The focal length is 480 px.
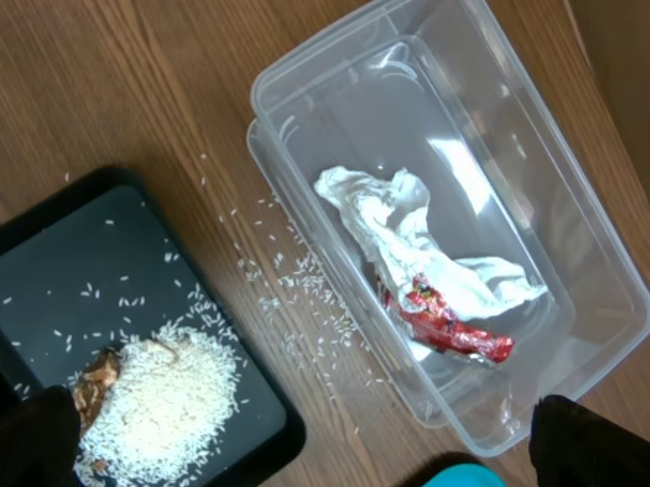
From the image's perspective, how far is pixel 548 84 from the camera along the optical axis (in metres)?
0.478

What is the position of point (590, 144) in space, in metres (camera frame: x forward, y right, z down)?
(0.489, 0.269, -0.101)

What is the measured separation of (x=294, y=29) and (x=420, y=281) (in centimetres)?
24.5

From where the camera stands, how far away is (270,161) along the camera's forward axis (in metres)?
0.408

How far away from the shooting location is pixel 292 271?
416 millimetres

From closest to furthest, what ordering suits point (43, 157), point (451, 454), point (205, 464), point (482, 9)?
1. point (482, 9)
2. point (43, 157)
3. point (205, 464)
4. point (451, 454)

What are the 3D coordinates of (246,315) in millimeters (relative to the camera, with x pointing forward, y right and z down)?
(406, -68, 62)

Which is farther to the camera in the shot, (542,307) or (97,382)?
(542,307)

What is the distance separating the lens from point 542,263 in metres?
0.466

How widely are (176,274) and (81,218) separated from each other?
8.7 centimetres

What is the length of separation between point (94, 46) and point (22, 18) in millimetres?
57

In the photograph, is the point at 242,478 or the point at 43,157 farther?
the point at 242,478

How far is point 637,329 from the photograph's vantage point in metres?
0.372

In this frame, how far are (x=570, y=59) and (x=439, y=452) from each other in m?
0.408

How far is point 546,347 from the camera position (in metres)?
0.454

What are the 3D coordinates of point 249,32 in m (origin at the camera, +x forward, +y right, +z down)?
(0.410, -0.066, -0.183)

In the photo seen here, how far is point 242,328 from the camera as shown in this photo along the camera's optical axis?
40.5cm

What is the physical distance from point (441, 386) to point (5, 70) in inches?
18.02

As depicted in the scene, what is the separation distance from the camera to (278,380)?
41.2 centimetres

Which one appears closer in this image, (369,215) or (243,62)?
(369,215)

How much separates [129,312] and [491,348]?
0.301 m

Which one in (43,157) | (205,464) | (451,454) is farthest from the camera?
(451,454)

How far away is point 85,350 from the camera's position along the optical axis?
373mm
